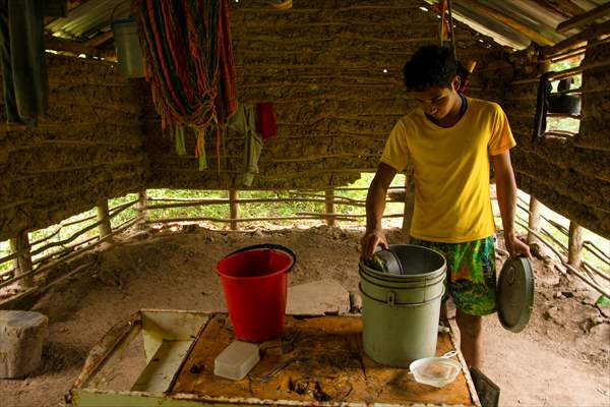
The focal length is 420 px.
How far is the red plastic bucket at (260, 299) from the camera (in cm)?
152.2
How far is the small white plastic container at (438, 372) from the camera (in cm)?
134.6
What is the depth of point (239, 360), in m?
1.368
